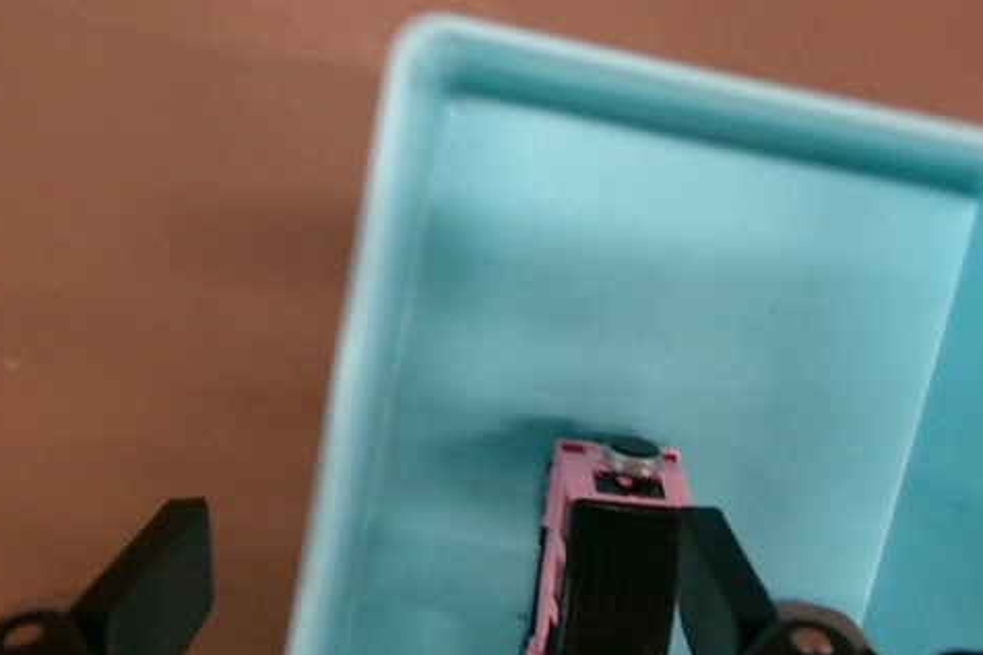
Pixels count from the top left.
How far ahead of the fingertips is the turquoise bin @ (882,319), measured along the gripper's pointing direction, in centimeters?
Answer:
16.0
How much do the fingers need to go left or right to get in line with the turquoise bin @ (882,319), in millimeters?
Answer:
right 166
